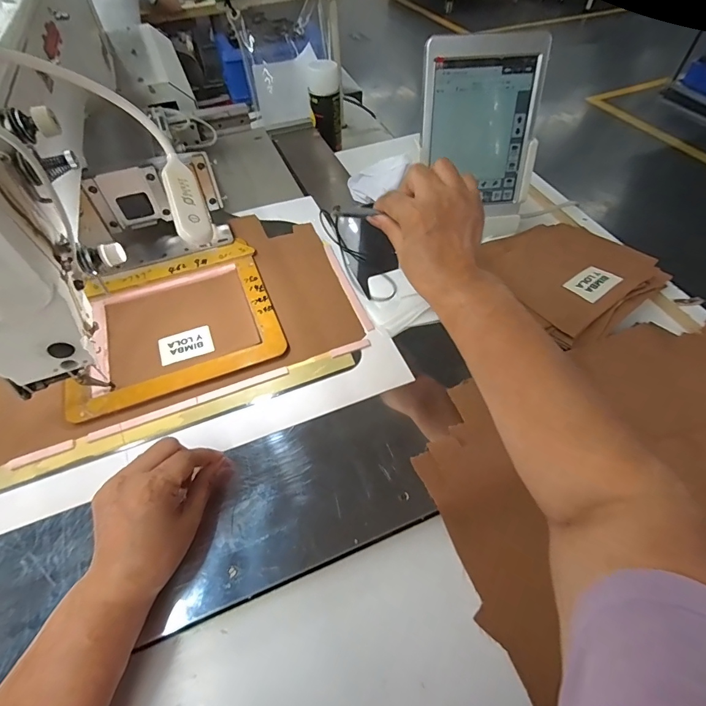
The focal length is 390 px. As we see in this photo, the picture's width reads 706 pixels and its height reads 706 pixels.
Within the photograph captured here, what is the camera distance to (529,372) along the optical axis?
0.299m

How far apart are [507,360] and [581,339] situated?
0.679 ft

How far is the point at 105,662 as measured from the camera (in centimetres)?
26.4

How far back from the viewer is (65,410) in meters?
0.406

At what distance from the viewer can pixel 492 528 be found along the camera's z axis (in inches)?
13.70

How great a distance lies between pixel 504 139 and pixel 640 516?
0.464m

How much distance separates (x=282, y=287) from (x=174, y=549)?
318 mm

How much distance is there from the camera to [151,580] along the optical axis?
29.0 cm

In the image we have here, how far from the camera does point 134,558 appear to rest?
0.285 m

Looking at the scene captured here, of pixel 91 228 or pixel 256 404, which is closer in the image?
pixel 256 404

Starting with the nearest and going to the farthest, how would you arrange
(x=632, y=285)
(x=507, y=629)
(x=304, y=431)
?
(x=507, y=629)
(x=304, y=431)
(x=632, y=285)

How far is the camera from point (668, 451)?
0.380m

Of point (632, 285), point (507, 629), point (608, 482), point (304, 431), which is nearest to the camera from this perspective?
point (608, 482)

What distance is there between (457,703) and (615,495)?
0.653ft

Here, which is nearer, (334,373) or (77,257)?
(77,257)

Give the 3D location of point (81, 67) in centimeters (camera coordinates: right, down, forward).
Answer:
(-39.3, -41.4, 56.9)

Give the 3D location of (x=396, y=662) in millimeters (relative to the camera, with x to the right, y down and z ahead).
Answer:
(34, 243, 308)

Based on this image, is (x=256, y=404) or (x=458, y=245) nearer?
(x=458, y=245)

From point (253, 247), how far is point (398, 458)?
0.355m

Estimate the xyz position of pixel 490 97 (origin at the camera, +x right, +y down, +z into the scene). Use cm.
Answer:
(16.8, -31.3, 48.1)

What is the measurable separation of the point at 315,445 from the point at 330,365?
0.096m

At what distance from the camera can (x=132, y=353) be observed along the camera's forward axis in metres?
0.454

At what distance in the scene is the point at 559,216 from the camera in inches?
23.44
